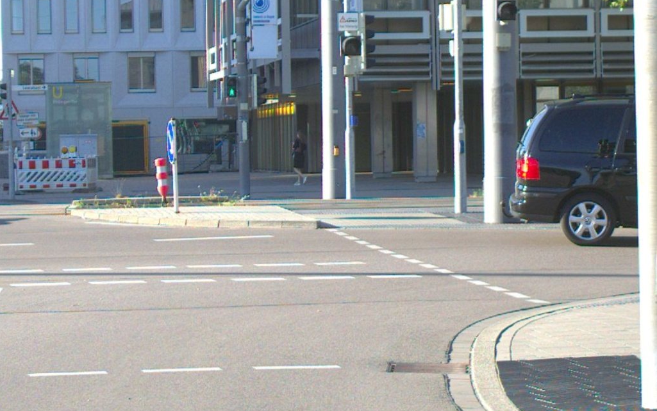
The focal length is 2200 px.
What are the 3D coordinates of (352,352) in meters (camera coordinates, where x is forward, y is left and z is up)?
(14.62, -0.16, -0.97)

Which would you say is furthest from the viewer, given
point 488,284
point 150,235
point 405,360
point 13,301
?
point 150,235

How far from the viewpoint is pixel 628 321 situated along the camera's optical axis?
16677 mm

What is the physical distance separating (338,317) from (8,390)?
5112mm

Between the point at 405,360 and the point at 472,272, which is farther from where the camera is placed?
the point at 472,272

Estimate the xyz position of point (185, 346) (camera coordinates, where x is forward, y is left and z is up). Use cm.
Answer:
(1487, 97, -95)

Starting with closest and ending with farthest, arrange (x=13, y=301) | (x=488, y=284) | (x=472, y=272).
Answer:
(x=13, y=301) < (x=488, y=284) < (x=472, y=272)

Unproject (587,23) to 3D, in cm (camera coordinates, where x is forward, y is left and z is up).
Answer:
(6760, -792, 555)

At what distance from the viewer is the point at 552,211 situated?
25.8 meters

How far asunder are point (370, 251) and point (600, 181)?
2849mm

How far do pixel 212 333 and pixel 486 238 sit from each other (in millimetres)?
11177

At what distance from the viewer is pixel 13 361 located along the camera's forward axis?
45.7 ft

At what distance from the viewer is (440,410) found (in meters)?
11.8

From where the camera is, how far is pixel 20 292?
1971 cm

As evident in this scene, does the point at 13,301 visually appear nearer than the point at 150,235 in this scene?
Yes

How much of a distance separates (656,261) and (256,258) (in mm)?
4309

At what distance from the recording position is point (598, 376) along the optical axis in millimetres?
13227

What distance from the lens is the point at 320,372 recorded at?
1349cm

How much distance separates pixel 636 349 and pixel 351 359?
194 cm

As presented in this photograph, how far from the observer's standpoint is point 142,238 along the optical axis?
2705cm

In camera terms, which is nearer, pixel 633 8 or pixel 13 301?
pixel 13 301

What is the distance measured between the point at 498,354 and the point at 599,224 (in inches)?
454

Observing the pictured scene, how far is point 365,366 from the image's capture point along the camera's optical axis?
13868 mm
